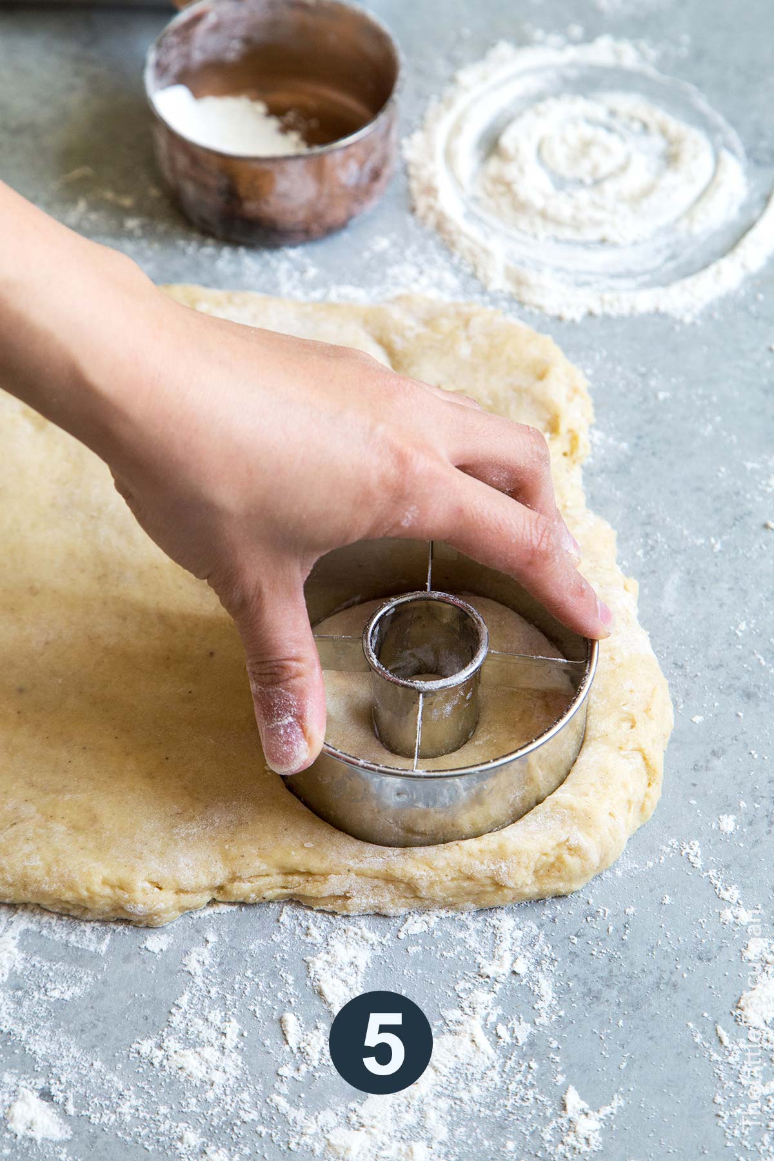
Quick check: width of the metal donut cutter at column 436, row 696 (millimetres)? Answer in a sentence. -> Edge to edge, the metal donut cutter at column 436, row 696 spans 90 millimetres.
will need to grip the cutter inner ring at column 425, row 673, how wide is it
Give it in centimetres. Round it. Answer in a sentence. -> The true width of the cutter inner ring at column 425, row 673 is 3 centimetres.
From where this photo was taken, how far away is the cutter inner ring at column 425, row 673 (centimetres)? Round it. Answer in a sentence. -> The range from the camera to the cutter inner ring at column 425, row 673 is 48 centimetres.
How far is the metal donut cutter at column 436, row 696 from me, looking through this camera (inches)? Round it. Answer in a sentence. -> The estimated depth of the metal donut cutter at column 436, row 696 from the camera is 17 inches.
